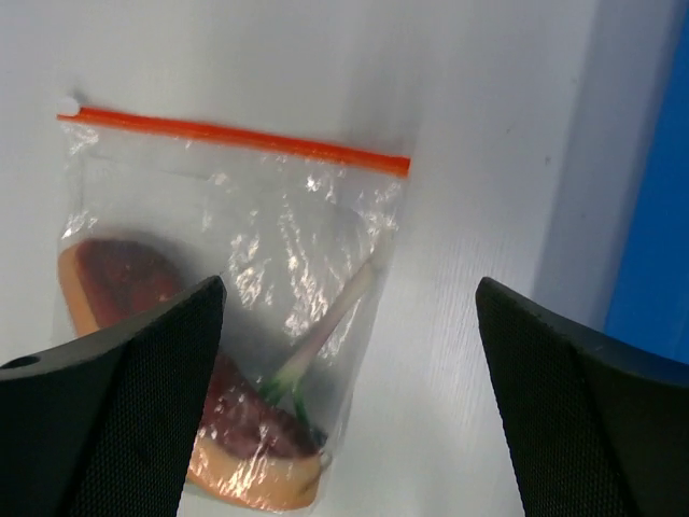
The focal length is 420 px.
> depth from camera for the point at (116, 157)
approx. 0.340 m
> What's the camera's distance to the point at (359, 235)?
approx. 0.332 m
> Camera distance of the point at (518, 109)?
approx. 0.316 m
> Are the camera and the point at (86, 27) separated by more than 0.5 m?
no
> From where this photo was taken, how far away is the point at (449, 225)?
approx. 0.327 m
> Depth estimate for the point at (642, 204), please.
approx. 0.298 m
> Range to the point at (213, 400)?
approx. 0.298 m
